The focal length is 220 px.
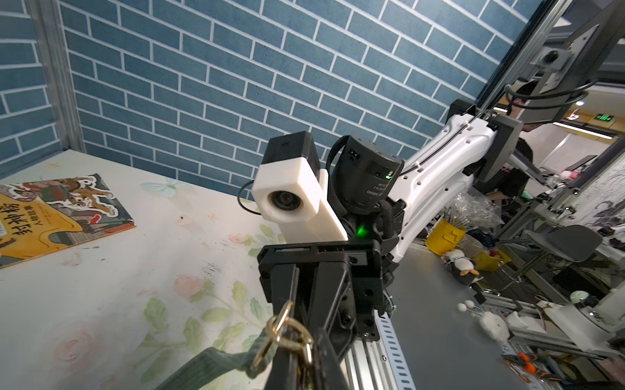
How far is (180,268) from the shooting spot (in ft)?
1.37

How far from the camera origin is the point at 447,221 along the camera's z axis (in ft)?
2.52

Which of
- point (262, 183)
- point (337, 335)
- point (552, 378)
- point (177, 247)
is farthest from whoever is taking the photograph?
point (552, 378)

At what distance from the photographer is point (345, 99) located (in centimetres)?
57.3

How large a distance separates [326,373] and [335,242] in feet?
0.37

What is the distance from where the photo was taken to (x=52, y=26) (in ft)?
1.49

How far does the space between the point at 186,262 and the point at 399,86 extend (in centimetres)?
63.6

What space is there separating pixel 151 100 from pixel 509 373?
1057 millimetres

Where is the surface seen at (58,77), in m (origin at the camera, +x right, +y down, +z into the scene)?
(-0.559, -0.282, 0.497)

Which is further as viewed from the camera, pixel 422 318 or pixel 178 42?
pixel 422 318

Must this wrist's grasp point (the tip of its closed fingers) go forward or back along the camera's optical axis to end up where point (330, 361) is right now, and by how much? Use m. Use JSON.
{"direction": "back", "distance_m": 0.023}

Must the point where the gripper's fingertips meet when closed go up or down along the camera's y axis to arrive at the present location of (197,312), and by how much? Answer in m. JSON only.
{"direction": "down", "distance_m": 0.112}

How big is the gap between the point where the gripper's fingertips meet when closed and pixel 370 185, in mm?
146

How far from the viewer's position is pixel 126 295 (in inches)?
13.74

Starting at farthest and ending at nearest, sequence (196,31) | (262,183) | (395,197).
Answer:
(196,31), (395,197), (262,183)

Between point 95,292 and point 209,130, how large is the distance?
414 mm

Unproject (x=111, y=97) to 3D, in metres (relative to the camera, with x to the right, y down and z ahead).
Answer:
(-0.480, -0.259, 0.541)

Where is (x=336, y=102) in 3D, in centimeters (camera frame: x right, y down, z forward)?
(8.1, -26.2, 57.7)

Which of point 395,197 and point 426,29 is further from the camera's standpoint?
point 426,29

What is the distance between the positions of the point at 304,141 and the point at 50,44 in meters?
0.69

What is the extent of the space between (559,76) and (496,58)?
131mm

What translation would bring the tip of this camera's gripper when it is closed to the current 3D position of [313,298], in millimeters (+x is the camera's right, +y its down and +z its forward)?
(5, 3, 43)

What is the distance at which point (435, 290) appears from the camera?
65.5 cm

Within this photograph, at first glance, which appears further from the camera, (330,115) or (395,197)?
(330,115)

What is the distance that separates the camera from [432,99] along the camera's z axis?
1.930ft

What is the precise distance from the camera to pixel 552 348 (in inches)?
23.48

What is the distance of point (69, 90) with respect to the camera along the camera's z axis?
52.0 centimetres
